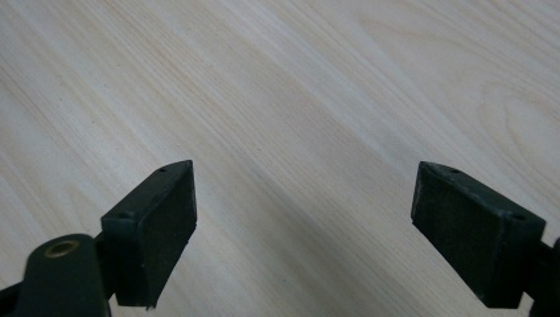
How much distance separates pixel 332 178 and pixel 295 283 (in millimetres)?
52

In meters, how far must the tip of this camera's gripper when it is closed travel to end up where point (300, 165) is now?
0.03

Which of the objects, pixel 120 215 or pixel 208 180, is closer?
pixel 120 215

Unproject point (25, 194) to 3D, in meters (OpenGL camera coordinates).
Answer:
(-0.128, -0.019, -0.144)

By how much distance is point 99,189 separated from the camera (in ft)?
0.47

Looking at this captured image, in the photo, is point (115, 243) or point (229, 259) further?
point (229, 259)

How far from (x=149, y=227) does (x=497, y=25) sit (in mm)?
196

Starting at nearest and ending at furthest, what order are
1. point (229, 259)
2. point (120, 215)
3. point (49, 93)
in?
point (120, 215)
point (229, 259)
point (49, 93)

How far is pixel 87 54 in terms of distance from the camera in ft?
0.52

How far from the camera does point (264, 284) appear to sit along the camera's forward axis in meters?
0.13

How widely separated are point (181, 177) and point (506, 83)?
0.17 metres

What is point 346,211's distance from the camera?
0.455ft

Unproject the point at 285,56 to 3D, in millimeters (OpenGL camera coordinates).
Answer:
(3, 56, -156)

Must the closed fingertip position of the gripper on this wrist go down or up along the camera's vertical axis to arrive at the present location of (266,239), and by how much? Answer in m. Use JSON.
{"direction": "down", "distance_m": 0.032}

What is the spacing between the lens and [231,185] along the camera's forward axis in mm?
143

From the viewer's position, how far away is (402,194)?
14.0 cm

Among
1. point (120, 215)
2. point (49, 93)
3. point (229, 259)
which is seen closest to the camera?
point (120, 215)

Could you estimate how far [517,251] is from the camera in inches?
2.45

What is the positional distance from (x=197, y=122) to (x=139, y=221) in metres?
0.09

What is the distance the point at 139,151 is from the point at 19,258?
0.07 metres

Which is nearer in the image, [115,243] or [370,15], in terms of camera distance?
[115,243]

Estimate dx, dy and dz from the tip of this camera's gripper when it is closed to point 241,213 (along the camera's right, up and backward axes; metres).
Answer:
(-0.028, -0.020, -0.028)

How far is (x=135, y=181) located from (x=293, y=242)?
8.5 centimetres

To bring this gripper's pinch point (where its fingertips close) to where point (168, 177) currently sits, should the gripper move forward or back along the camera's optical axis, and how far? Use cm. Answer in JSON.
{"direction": "back", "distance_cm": 2.9}

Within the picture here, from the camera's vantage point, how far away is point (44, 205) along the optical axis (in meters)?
0.14

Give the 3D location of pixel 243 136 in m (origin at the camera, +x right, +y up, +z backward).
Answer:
(-0.018, 0.011, -0.148)

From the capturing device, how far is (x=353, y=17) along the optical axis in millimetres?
160
